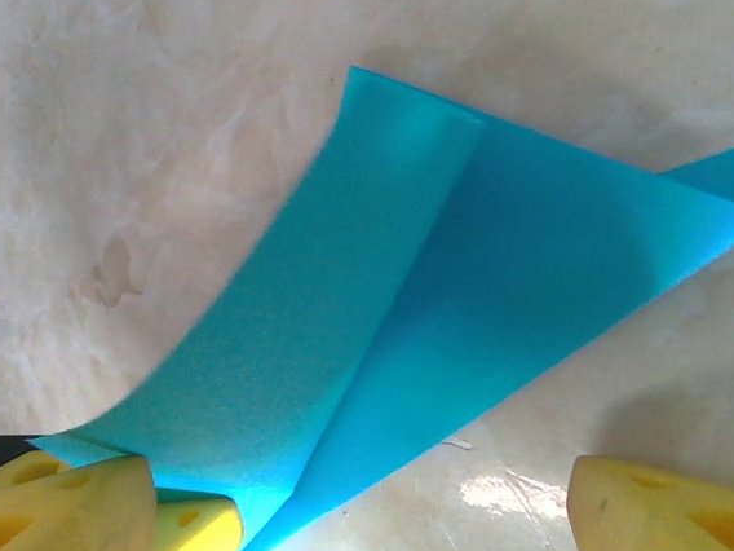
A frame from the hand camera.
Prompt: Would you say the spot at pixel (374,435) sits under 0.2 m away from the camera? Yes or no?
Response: yes

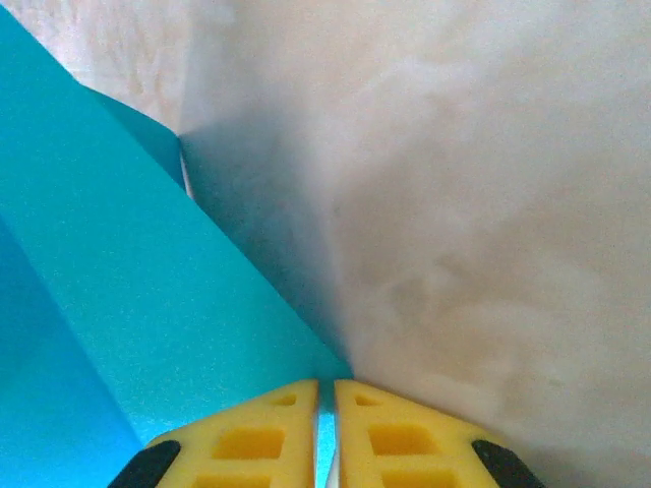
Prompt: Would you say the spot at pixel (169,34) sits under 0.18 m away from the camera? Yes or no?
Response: yes

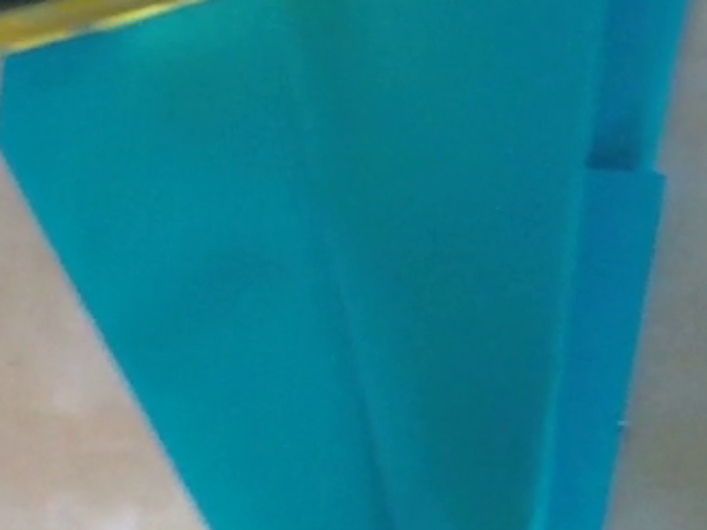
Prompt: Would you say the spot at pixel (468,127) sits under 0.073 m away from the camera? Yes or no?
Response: no

